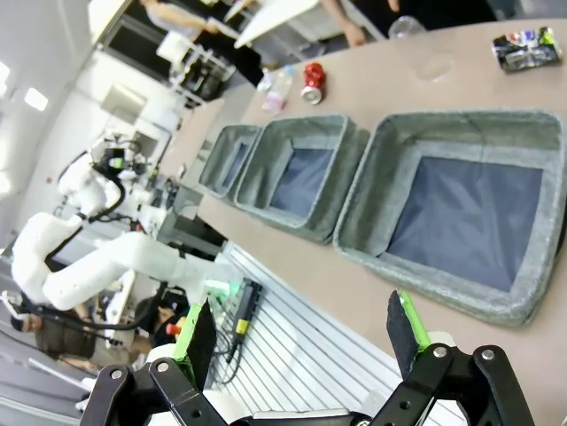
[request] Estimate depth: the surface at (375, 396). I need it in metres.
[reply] Its depth is about 0.532 metres.
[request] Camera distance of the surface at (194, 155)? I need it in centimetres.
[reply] Roughly 189.6 centimetres from the viewpoint.
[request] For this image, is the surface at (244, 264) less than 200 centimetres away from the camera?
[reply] Yes
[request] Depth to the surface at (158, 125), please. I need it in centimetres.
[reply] The depth is 537.4 centimetres.
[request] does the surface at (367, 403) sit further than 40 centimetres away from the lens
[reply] Yes
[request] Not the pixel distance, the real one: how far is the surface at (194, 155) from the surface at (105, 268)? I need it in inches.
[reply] It's about 46.7 inches.
